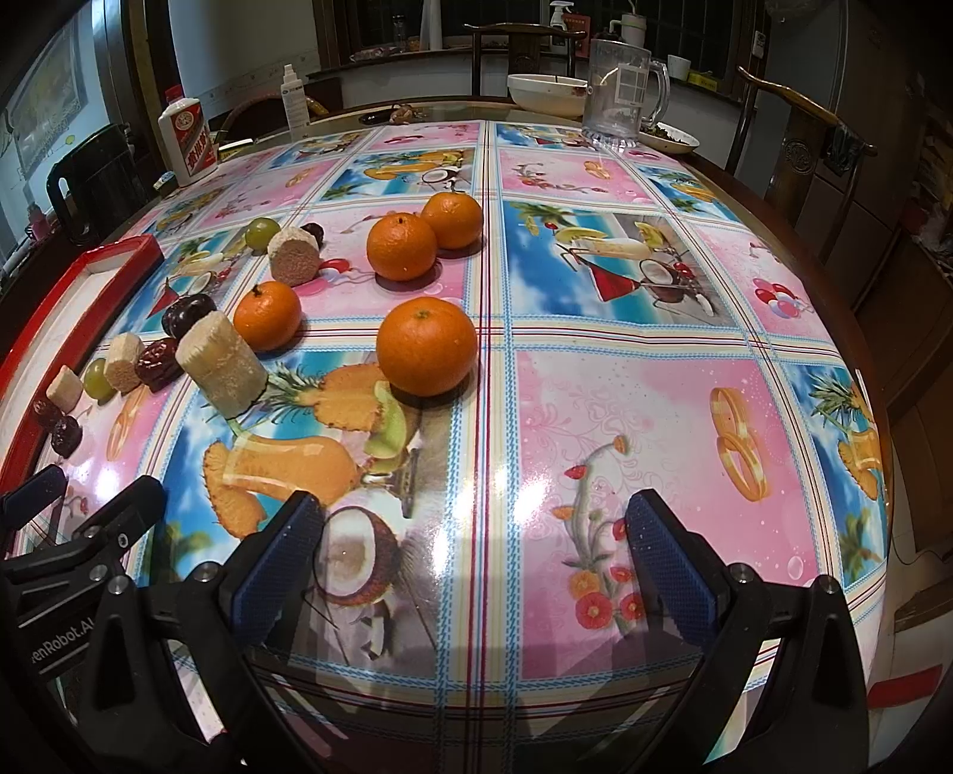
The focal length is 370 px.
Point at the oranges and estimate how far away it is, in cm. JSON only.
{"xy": [426, 347], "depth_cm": 11.8}
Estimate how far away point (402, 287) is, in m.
0.179
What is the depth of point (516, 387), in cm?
14.1
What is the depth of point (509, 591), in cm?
9.7
